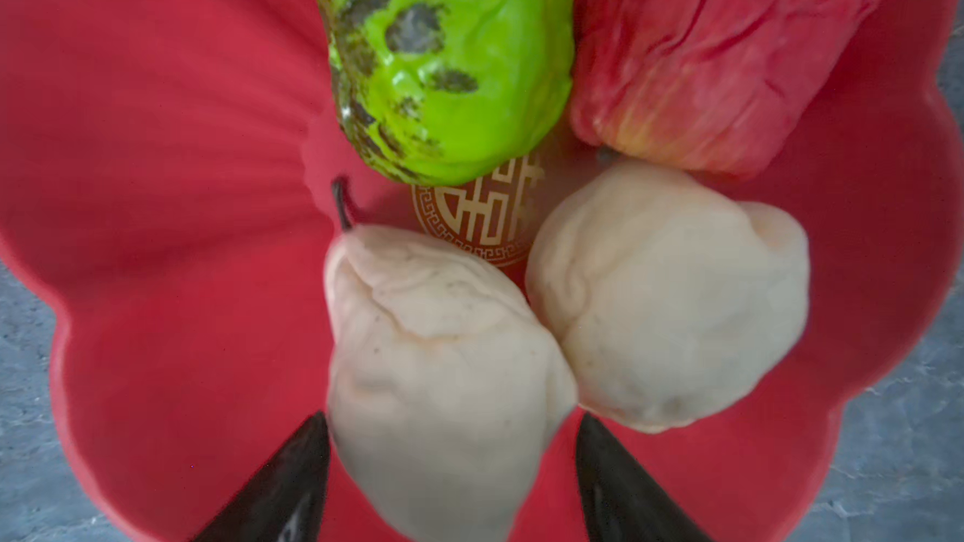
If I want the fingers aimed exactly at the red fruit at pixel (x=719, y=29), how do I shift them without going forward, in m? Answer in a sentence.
Lining the jaws up with the red fruit at pixel (x=719, y=29) requires a translation of 0.057m right and 0.087m up.
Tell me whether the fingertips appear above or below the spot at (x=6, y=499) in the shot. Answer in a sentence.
In the shot, the fingertips are above the spot at (x=6, y=499).
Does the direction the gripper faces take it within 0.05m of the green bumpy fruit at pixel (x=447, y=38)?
no
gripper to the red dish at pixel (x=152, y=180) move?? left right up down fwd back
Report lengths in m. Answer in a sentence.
In gripper coordinates, the offset from the fingertips to the red dish is 0.084m left, 0.051m up and 0.037m forward.
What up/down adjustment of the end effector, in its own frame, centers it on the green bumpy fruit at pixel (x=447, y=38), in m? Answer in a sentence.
In the end effector's frame, the vertical correction needed to align with the green bumpy fruit at pixel (x=447, y=38) is 0.086m up.
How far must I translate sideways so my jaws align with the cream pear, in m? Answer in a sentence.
The sideways correction needed to align the end effector with the cream pear is 0.003m left.
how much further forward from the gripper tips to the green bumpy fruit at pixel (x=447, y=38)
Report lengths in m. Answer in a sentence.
The axial distance from the jaws to the green bumpy fruit at pixel (x=447, y=38) is 0.011m.
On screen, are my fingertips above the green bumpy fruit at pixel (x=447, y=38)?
No.
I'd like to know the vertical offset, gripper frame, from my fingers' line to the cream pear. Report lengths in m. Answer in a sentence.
The vertical component of the cream pear's offset from the gripper axis, in the wrist image, is 0.026m up.
